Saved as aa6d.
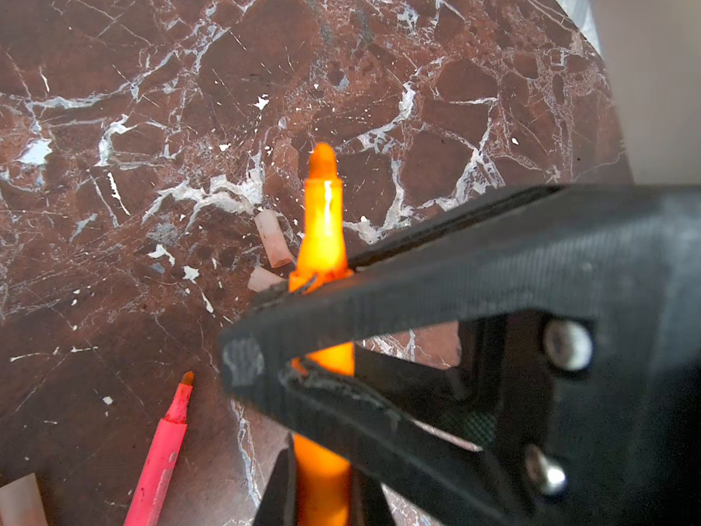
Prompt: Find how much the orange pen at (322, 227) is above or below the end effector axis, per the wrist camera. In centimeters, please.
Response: 6.1 cm up.

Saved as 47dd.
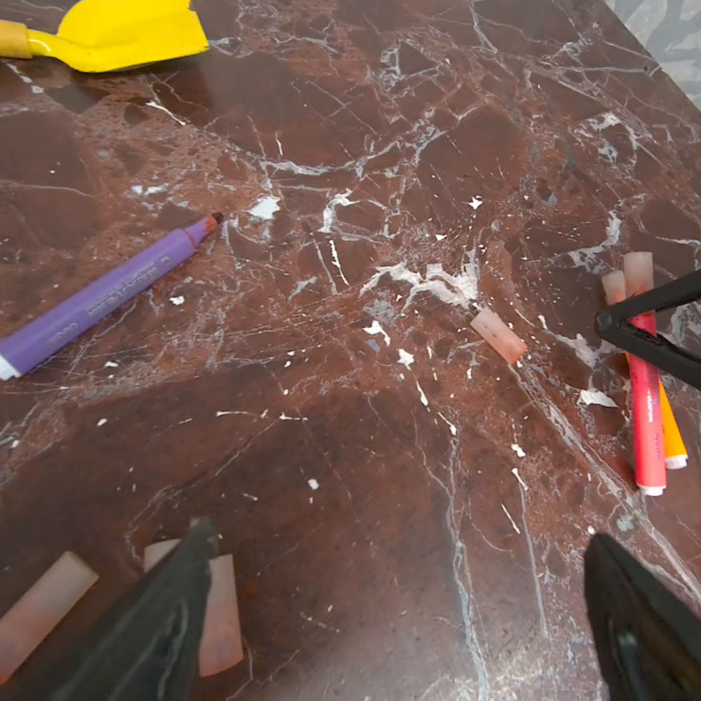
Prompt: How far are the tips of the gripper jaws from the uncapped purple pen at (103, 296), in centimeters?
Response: 18.8 cm.

